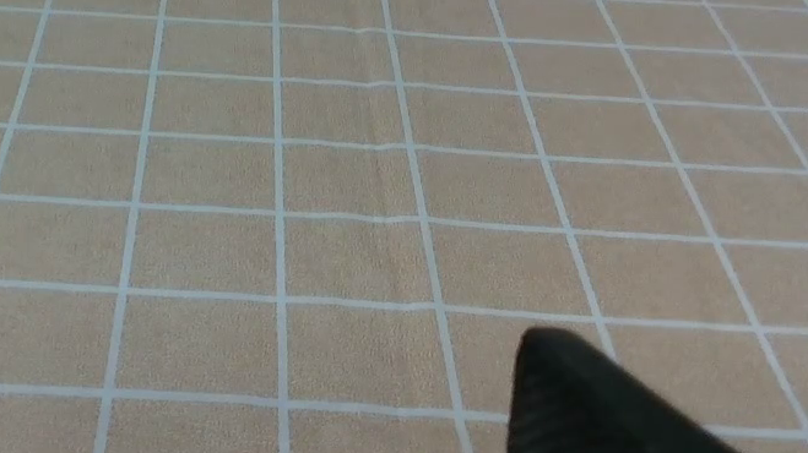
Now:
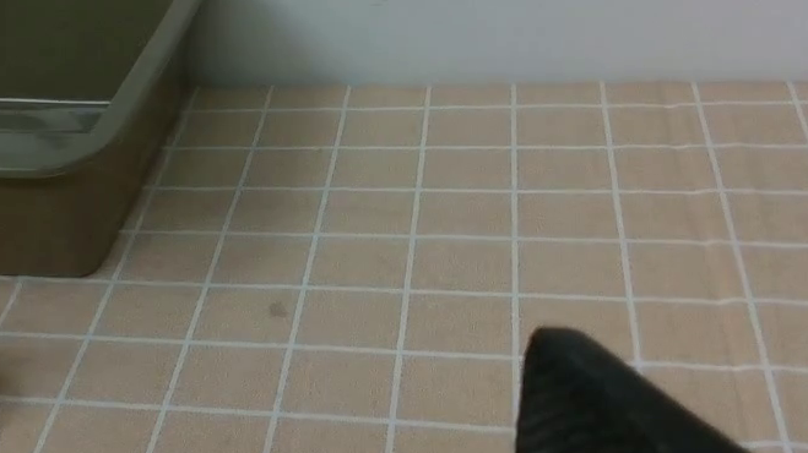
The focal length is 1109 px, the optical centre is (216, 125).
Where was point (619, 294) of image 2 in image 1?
[265, 73]
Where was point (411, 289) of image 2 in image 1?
[35, 63]
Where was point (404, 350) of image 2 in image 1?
[16, 124]
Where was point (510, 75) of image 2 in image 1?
out of view
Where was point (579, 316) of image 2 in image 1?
[220, 95]
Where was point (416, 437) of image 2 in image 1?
[15, 212]
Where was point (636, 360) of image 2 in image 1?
[277, 138]
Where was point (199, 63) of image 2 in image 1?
out of view
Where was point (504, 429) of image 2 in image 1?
[121, 204]
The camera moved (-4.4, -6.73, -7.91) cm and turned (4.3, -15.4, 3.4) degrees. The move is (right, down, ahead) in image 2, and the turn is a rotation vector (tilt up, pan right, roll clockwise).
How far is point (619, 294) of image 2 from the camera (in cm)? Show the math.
In image 1: (265, 73)
Lens distortion: small
With the camera's turn undone = (265, 73) rotated by (-4.3, 15.4, -3.4) degrees = (574, 144)
Shift in y = 144 - 294 = -150 px
Pixels from centre = 144 - 125 = 19 px
Depth = (focal length * move down - pixels from centre * move ahead) / shift = (1109 * (-6.73) - 19 * (-7.91)) / (-150) = (-7463.57 - (-150.29)) / (-150) = -7313.28 / (-150) = 48.8 cm
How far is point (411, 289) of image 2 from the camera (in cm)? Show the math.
In image 1: (35, 63)
Lens distortion: small
With the camera's turn undone = (35, 63) rotated by (-4.3, 15.4, -3.4) degrees = (334, 149)
Shift in y = 149 - 289 = -140 px
Pixels from centre = 149 - 125 = 24 px
Depth = (focal length * move down - pixels from centre * move ahead) / shift = (1109 * (-6.73) - 24 * (-7.91)) / (-140) = (-7463.57 - (-189.84)) / (-140) = -7273.73 / (-140) = 52.0 cm
